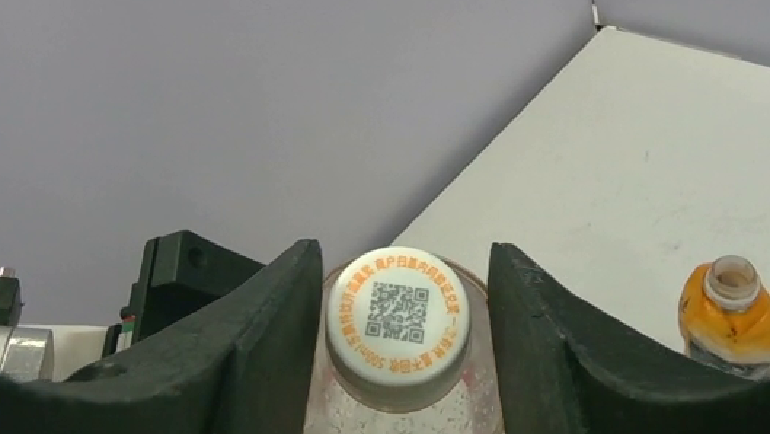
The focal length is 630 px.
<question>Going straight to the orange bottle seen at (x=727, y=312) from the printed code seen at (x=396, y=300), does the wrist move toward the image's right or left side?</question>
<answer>Right.</answer>
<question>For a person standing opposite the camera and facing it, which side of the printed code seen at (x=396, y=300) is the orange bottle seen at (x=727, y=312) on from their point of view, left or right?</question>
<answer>Left.</answer>
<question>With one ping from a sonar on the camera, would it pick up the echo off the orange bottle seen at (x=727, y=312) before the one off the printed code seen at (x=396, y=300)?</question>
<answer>No.</answer>
